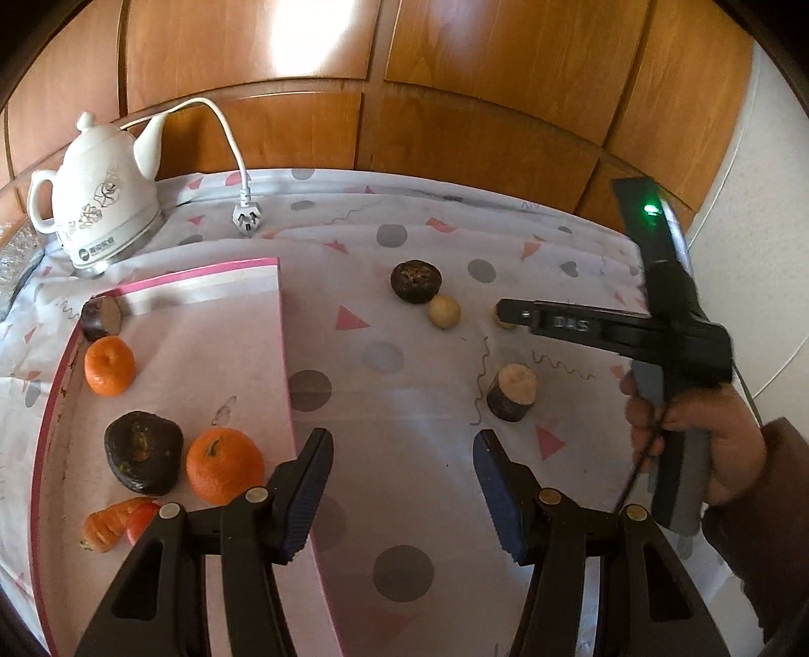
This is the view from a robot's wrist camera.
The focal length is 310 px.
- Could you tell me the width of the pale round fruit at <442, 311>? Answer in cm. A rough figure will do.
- 3 cm.
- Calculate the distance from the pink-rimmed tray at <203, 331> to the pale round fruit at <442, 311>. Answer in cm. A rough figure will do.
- 18 cm.
